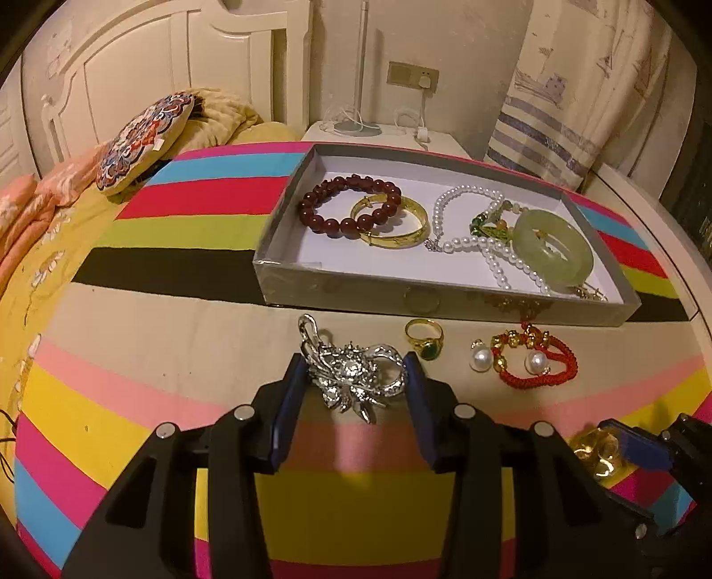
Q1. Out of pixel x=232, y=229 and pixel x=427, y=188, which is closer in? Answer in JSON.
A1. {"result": "pixel x=232, y=229"}

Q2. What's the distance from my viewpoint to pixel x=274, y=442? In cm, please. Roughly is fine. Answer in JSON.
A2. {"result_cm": 7}

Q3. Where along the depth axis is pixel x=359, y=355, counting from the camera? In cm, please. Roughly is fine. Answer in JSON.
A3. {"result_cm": 12}

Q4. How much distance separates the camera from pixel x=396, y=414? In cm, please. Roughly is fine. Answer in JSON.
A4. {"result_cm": 12}

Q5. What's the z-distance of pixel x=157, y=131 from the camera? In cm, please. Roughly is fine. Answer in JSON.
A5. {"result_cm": 45}

